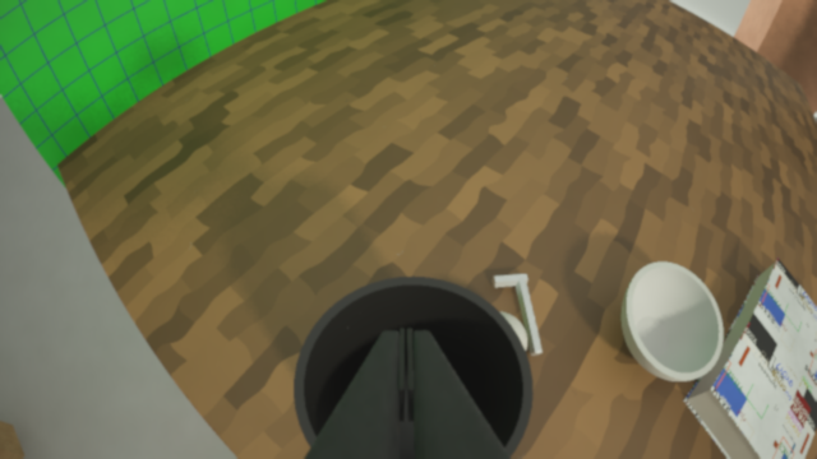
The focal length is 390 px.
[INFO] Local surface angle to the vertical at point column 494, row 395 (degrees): 3
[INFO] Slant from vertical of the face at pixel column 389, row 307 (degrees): 1
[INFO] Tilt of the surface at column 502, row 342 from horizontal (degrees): 89
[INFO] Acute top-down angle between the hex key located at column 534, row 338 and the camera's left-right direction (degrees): 85
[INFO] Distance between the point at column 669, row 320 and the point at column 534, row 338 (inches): 5
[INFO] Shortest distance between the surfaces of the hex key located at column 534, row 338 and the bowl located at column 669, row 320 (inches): 2
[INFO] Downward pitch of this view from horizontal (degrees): 55
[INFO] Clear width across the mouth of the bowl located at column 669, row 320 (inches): 3
